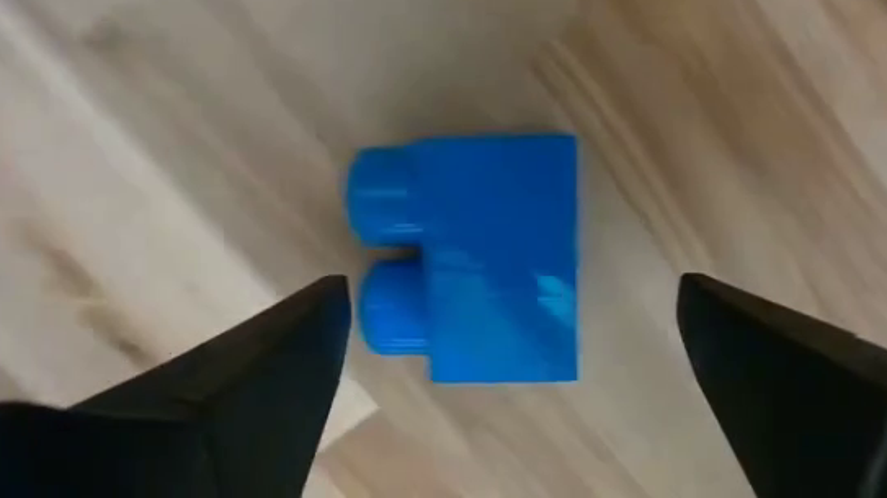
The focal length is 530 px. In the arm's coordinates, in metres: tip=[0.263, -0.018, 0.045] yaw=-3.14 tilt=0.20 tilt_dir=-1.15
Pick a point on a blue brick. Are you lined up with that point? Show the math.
Blue brick: pixel (474, 257)
Where the gripper would land: (519, 265)
Error right in the image ≈ -0.012 m
Error up in the image ≈ 0.002 m
Image right, in the arm's axes = (cos(yaw), sin(yaw)) = (cos(-3.14), sin(-3.14)) = (-1.000, -0.002)
Image up, in the arm's axes = (-sin(yaw), cos(yaw)) = (0.002, -1.000)
Move = error right × image right + error up × image up = -0.012 × (-1.000, -0.002) + 0.002 × (0.002, -1.000) = (0.012, -0.002) m
Goal = tip + move = (0.263, -0.018) + (0.012, -0.002) = (0.275, -0.020) m
Length of the move = √(0.012² + (-0.002)²) = 0.012 m
Lined up (within 0.02 m)? 0.012 < 0.02, so yes
